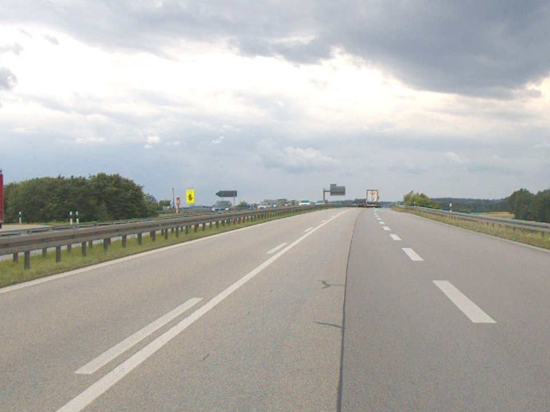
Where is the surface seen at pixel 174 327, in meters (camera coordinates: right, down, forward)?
(-1.13, 1.32, 10.67)

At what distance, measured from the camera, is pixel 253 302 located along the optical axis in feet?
43.5

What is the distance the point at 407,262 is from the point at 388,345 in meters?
11.9

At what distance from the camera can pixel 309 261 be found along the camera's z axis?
22024mm

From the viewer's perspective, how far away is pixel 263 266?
65.7ft

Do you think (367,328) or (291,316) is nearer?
(367,328)

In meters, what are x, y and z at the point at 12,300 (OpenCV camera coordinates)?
(-3.70, 1.27, 13.49)

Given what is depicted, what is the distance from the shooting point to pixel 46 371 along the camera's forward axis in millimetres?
8001

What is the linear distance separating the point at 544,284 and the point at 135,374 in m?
10.3

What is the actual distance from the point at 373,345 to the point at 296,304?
3.47 metres

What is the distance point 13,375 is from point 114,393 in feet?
3.43

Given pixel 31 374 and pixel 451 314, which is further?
pixel 451 314

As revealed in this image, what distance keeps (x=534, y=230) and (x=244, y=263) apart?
18.8 m

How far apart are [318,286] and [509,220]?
26035 millimetres

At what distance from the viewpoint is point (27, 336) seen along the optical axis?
9.98 metres

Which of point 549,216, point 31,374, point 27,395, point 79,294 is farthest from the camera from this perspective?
point 549,216

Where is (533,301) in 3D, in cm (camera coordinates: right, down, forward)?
(388, 138, 1355)

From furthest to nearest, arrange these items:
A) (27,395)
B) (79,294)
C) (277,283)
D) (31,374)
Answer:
(277,283), (79,294), (31,374), (27,395)

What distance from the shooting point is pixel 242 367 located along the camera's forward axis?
27.2 feet

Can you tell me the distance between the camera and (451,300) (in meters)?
13.5

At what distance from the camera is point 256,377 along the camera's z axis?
25.6ft

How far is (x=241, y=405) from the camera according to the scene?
6784 mm
